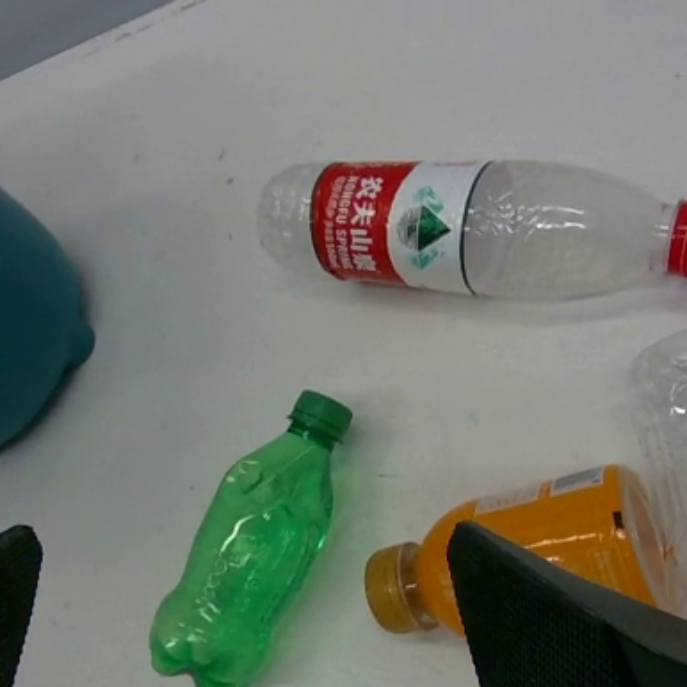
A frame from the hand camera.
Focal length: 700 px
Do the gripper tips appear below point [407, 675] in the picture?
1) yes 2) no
2)

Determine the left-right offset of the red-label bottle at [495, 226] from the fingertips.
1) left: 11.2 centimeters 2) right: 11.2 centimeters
2)

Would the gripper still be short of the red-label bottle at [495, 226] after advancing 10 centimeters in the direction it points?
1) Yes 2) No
1)

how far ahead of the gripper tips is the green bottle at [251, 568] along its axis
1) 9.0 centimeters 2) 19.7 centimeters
1)

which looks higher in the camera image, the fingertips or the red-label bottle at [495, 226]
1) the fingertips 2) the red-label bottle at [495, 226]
2)

